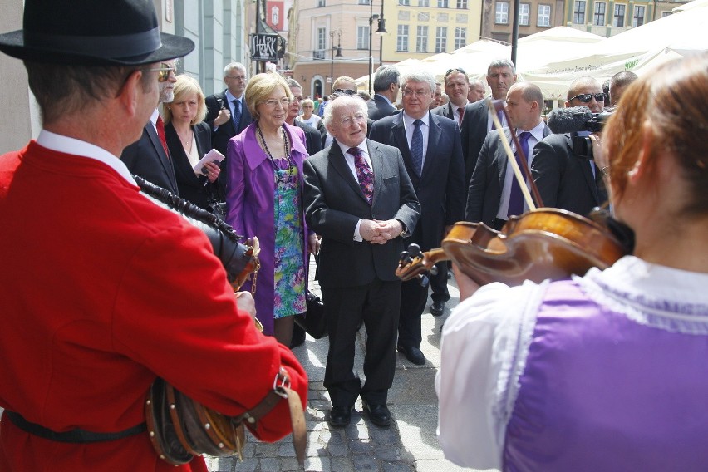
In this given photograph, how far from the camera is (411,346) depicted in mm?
4773

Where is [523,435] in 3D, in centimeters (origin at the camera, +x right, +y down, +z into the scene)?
(29, 34, 107)

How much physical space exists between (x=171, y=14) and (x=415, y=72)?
4528mm

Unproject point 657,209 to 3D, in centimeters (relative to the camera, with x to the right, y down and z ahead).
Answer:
(50, -4, 103)

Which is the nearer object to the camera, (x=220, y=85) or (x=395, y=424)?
(x=395, y=424)

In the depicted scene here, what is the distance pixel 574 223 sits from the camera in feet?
4.22

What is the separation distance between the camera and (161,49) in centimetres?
144

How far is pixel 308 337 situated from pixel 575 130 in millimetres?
2722

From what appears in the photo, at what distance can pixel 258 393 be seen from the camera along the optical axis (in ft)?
4.43

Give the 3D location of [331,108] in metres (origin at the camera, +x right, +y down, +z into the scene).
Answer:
(-0.14, -0.79, 3.84)

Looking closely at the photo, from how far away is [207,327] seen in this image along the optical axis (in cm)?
127

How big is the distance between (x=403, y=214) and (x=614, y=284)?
2.73 m

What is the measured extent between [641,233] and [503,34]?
59032 millimetres

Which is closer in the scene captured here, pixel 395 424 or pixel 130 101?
pixel 130 101

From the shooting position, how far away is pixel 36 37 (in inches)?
51.3

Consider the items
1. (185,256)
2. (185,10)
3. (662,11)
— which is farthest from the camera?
(662,11)

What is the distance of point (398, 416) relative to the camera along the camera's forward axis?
3910 millimetres

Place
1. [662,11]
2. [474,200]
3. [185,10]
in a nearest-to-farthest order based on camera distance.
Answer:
[474,200] → [185,10] → [662,11]

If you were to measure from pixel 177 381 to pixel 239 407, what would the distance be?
150mm

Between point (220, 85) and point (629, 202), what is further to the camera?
point (220, 85)

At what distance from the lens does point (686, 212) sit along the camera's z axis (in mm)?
995

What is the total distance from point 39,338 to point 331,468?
230cm

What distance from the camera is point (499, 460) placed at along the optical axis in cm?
117
